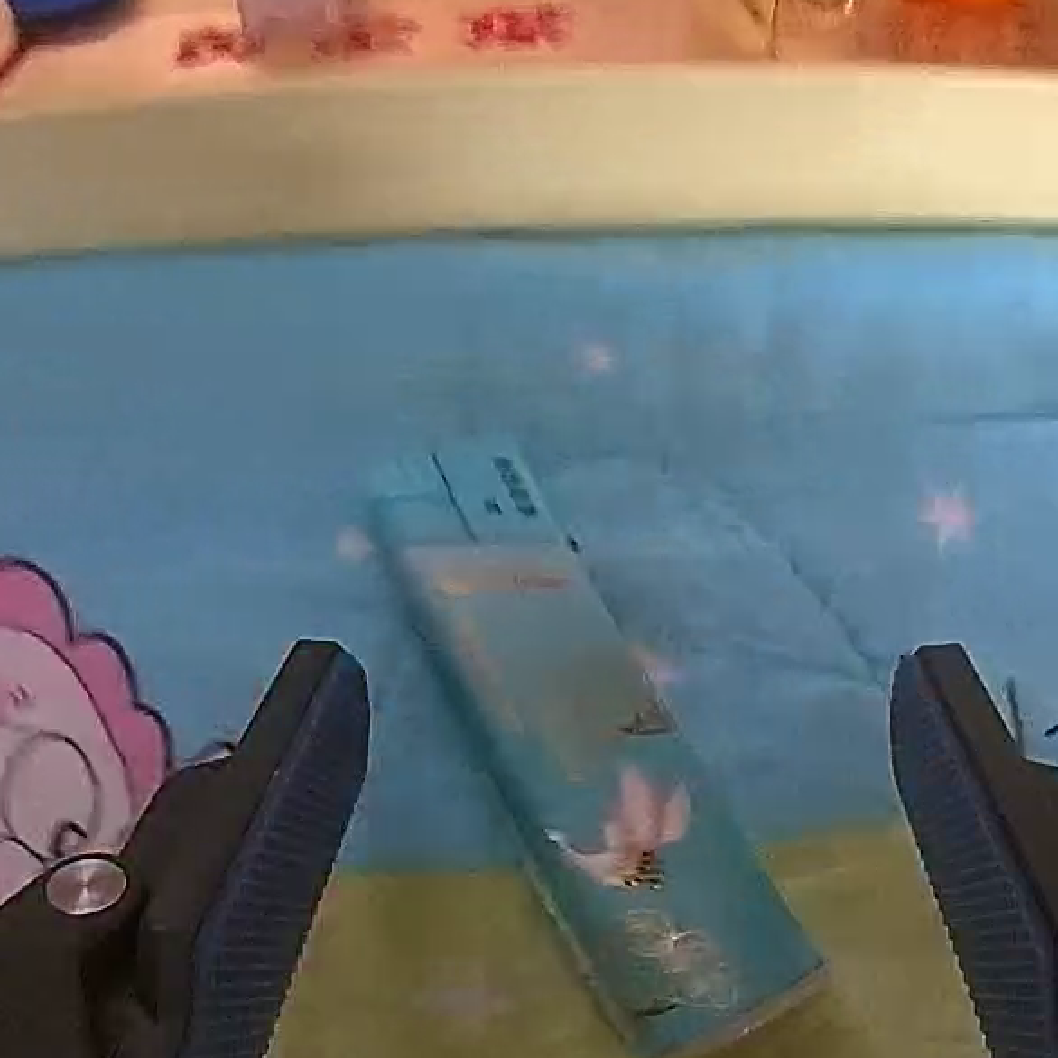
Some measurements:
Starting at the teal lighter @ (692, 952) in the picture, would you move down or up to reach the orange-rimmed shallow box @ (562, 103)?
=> Up
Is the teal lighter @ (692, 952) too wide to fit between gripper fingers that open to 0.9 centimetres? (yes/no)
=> Yes
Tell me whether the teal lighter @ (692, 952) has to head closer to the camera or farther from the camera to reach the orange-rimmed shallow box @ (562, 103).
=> Farther
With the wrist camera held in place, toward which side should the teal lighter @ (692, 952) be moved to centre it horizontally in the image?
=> Left
